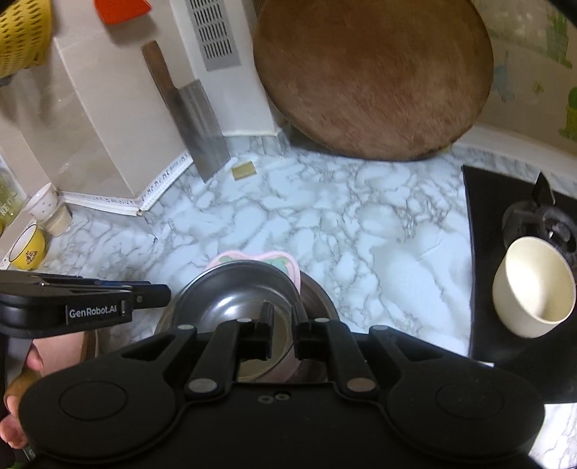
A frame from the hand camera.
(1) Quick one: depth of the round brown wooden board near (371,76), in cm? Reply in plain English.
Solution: The depth of the round brown wooden board near (371,76) is 33.0 centimetres.
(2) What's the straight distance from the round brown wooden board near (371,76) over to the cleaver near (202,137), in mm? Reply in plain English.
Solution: The Euclidean distance from the round brown wooden board near (371,76) to the cleaver near (202,137) measures 330 millimetres.
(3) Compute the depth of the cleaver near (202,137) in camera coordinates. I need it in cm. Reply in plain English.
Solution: Looking through the camera, the cleaver near (202,137) is about 47.7 centimetres away.
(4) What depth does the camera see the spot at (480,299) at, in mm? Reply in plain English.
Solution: In this image, the depth of the spot at (480,299) is roughly 248 millimetres.
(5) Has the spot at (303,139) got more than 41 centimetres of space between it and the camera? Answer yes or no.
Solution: Yes
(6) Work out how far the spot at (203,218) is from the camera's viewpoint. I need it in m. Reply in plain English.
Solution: In this image, the depth of the spot at (203,218) is roughly 0.441 metres.
